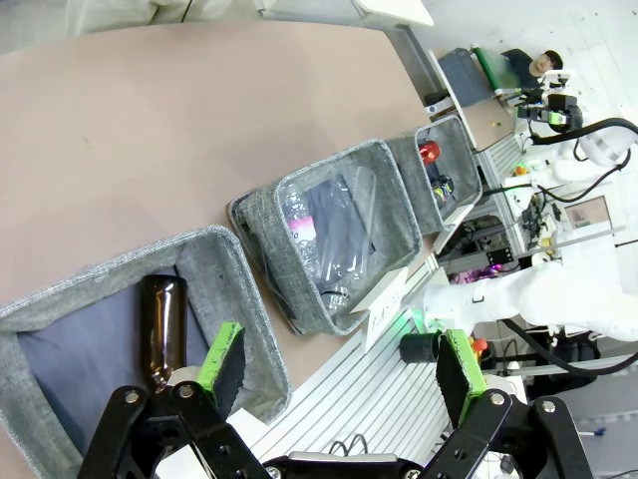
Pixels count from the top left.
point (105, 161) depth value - 0.386 m
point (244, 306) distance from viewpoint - 0.392 m
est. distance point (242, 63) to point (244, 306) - 0.421 m
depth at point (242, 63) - 0.562 m
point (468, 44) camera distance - 2.787 m
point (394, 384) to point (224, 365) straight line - 0.838 m
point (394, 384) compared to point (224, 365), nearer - Point (224, 365)
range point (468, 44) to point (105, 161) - 3.392 m
